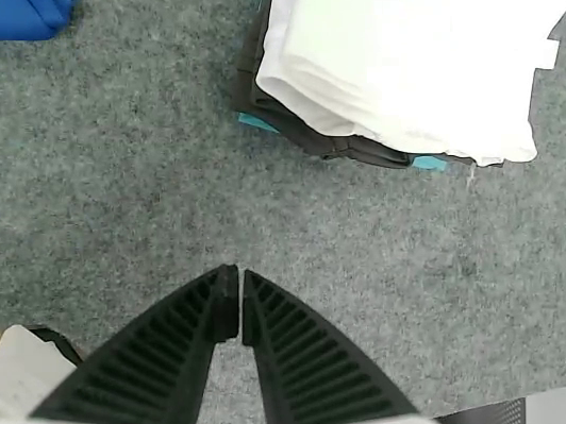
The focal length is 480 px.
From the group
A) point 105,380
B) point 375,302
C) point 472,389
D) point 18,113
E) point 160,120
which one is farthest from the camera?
point 472,389

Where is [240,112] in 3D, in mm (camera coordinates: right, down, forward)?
(-20, -48, 231)

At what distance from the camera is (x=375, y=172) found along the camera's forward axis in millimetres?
294

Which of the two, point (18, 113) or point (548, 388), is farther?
point (548, 388)

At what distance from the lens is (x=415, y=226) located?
1.018 feet

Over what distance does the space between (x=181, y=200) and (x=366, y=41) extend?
120 millimetres

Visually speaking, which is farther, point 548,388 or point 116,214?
point 548,388

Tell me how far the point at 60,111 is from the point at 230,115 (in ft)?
0.273

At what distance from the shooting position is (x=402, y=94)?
0.218m

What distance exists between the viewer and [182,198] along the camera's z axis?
25.1cm

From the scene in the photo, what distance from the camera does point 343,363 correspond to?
98mm

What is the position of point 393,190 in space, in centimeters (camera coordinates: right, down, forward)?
(6.9, -1.3, 30.1)

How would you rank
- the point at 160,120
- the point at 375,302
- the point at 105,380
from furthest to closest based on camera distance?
the point at 375,302
the point at 160,120
the point at 105,380

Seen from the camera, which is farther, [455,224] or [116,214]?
[455,224]

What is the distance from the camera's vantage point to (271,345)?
0.104 metres

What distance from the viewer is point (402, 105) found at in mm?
219

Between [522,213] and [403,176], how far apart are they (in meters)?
0.104

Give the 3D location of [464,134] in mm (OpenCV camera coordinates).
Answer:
(89, -38, 238)

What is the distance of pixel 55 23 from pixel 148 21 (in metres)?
0.043

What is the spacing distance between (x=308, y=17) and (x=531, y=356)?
0.301m

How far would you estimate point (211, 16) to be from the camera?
24.6 centimetres

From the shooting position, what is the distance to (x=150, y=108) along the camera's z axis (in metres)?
0.240

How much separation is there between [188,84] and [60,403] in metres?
0.192
